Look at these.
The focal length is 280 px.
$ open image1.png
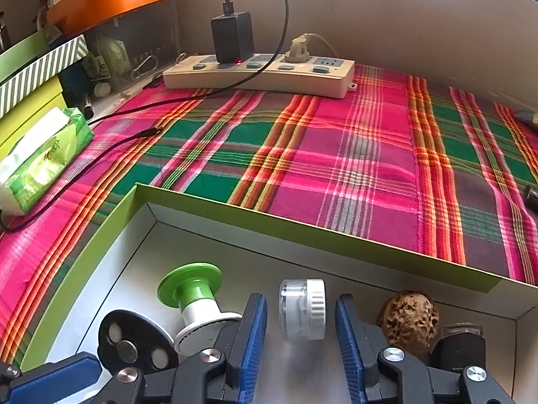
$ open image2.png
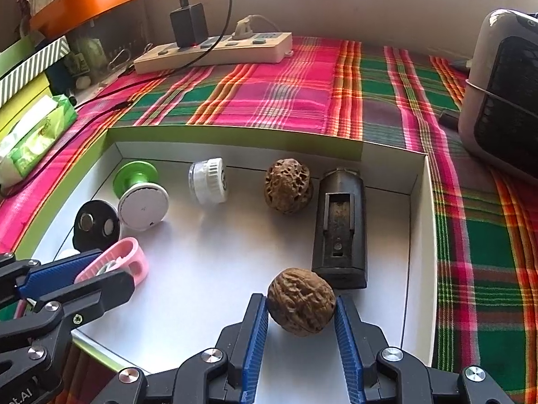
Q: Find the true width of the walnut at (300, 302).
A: 1.1 in
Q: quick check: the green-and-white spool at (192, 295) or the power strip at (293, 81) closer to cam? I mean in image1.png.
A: the green-and-white spool
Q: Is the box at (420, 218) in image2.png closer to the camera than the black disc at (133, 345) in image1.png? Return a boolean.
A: false
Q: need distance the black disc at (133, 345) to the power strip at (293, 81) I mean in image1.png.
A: 11.3 in
